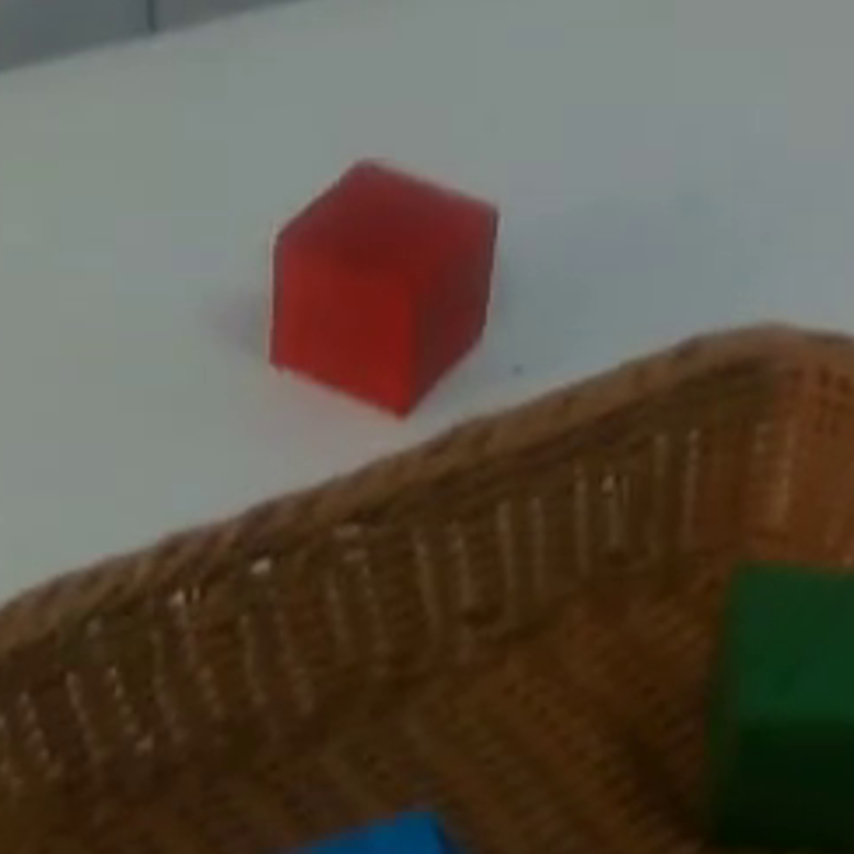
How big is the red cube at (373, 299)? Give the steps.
Actual size ~ 6.5 cm
Edges: (343, 387), (416, 179)
Size in the image = sqrt((416 - 343)**2 + (387 - 179)**2) = 220 px
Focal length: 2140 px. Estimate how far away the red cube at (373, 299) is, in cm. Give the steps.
Distance from the camera = focal length * actual size / size in the image = 2140 * 6.5 / 220 = 63.2 cm
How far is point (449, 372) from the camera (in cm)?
65.7
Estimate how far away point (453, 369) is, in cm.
65.8
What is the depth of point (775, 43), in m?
0.785
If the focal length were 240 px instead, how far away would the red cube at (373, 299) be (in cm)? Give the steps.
Distance from the camera = focal length * actual size / size in the image = 240 * 6.5 / 220 = 7.1 cm
